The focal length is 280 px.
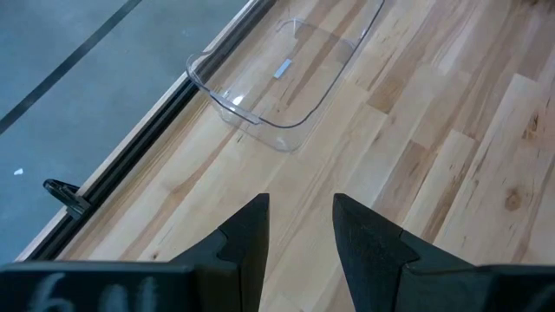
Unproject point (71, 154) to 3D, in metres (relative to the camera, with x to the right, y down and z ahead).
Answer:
(-1.120, -0.020, 1.498)

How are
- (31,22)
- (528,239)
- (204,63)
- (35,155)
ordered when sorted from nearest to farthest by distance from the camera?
1. (528,239)
2. (204,63)
3. (35,155)
4. (31,22)

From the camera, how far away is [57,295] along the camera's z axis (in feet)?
0.117

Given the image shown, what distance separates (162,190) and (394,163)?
0.334 m

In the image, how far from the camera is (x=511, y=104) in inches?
16.68

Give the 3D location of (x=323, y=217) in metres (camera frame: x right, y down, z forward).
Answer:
(0.060, 0.079, 0.380)

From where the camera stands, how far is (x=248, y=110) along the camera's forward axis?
441 millimetres

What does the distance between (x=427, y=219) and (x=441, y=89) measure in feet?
0.685

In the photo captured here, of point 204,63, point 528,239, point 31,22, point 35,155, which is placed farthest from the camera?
point 31,22

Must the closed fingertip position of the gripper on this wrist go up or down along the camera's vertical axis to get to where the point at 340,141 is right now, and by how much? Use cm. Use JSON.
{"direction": "up", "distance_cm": 4.4}

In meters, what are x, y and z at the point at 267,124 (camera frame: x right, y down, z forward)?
(-0.018, -0.052, 0.431)

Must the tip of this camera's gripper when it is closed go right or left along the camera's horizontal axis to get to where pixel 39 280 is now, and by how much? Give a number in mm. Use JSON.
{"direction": "left", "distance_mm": 40}

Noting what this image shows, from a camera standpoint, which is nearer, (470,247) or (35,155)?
(470,247)

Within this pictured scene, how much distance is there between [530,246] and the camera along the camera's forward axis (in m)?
0.355

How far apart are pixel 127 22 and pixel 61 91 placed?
59.7cm

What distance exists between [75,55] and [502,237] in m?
2.199

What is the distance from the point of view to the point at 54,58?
1726mm

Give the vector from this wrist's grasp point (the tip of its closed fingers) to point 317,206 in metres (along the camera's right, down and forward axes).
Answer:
(0.042, 0.047, 0.276)

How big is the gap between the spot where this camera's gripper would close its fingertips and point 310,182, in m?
0.290

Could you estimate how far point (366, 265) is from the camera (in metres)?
0.076

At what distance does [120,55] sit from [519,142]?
77.07 inches

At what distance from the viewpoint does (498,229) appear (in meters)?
0.363

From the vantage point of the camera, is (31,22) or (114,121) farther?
(31,22)

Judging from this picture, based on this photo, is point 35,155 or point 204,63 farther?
point 35,155

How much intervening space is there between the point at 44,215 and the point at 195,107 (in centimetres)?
143.9

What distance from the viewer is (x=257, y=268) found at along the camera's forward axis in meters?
0.079

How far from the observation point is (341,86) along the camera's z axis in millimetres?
448
